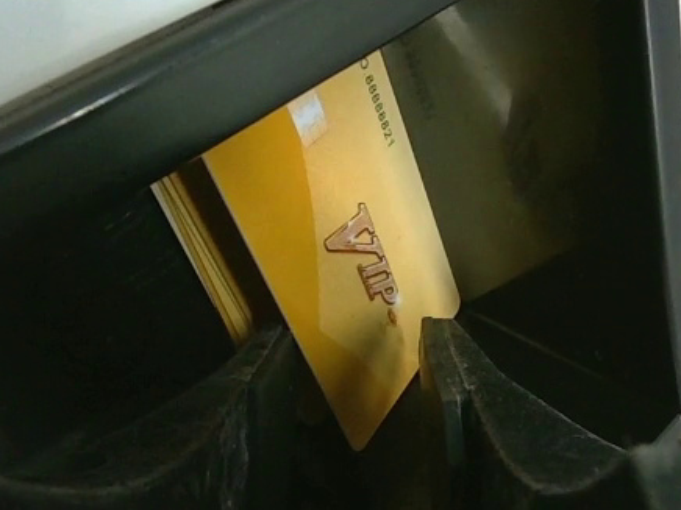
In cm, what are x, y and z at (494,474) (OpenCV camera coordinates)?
(1.5, 2.1, 6.4)

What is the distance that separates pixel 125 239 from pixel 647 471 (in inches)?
4.75

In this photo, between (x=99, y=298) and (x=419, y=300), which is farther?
(x=419, y=300)

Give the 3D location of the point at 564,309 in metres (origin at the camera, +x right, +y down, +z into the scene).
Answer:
(0.049, 0.012, 0.146)

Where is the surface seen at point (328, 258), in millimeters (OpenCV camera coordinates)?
(-2, 1, 136)

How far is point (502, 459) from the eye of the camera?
0.07 m

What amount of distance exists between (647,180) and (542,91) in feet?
0.08

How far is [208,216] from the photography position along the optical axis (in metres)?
0.13

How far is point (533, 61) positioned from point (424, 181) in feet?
0.15

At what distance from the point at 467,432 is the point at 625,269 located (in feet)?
0.19

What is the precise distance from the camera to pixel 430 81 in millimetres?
139

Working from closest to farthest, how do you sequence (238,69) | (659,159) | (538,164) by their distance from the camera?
(238,69) < (659,159) < (538,164)

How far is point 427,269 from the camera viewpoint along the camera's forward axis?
16.2 centimetres

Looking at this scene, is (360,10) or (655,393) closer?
(360,10)

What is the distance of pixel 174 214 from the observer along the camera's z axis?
12.7 cm

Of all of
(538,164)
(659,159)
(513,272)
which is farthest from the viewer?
(513,272)

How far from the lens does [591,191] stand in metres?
0.12

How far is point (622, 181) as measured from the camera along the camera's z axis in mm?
114

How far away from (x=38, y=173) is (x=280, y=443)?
79mm

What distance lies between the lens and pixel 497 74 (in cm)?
12.4

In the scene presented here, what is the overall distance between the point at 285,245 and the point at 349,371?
35mm

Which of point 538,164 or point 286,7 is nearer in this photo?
point 286,7

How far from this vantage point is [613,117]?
10.8cm
